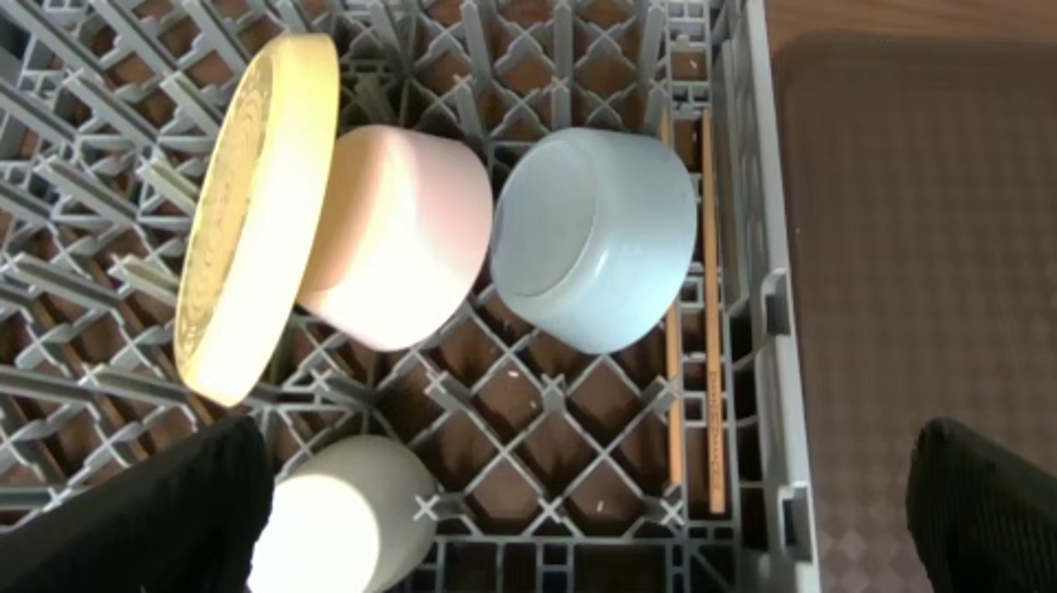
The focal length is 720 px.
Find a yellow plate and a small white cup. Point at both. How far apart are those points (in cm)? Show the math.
Yellow plate: at (269, 170), depth ≈ 27.7 cm
Small white cup: at (596, 209), depth ≈ 32.6 cm
Difference across the image ≈ 12.9 cm
Depth difference = 32.6 - 27.7 = 4.9 cm
Straight-line distance = √(difference across the image² + depth difference²) = √(12.9² + 4.9²) = 13.8 cm
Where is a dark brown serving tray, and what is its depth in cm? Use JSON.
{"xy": [1036, 286], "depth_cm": 43.6}
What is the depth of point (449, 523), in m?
0.379
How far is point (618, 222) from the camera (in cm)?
32.5
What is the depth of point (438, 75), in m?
0.480
